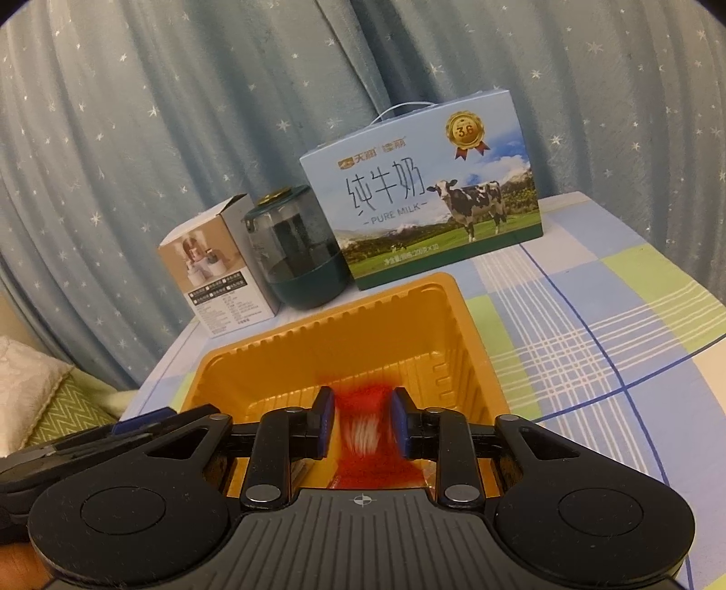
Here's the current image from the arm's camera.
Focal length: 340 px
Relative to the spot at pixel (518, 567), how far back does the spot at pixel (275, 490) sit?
2.1cm

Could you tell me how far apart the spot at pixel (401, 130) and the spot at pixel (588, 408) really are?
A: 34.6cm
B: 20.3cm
A

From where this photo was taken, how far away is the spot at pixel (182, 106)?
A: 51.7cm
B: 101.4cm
A

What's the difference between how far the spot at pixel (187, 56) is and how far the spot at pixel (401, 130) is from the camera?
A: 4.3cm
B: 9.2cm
B

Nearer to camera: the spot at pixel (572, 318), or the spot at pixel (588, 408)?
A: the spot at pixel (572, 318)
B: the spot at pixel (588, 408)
B

